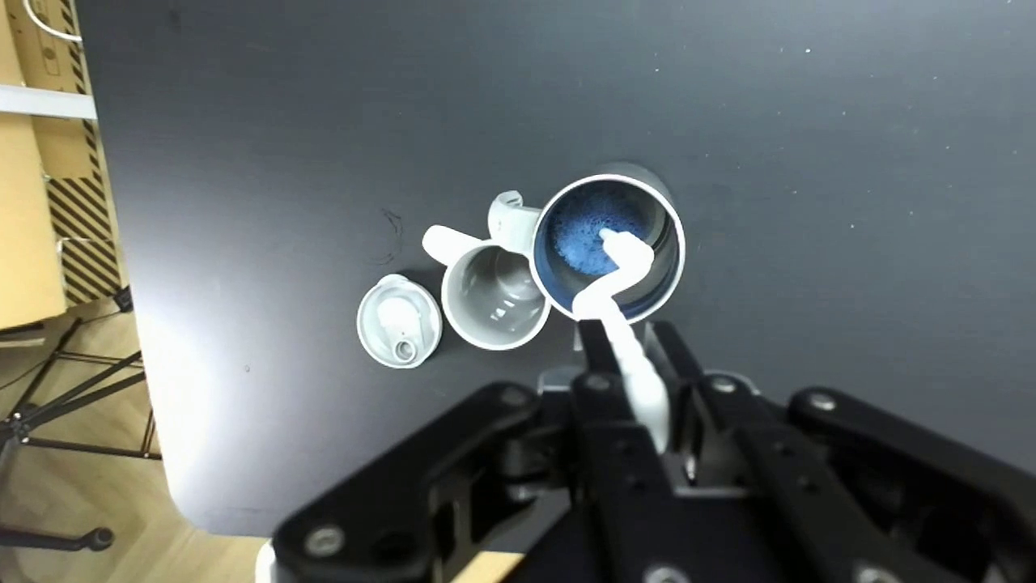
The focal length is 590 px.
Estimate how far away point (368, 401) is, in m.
0.64
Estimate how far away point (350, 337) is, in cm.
62.3
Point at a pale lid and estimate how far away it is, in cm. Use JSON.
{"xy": [399, 324], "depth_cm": 59.5}
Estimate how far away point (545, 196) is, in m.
0.56
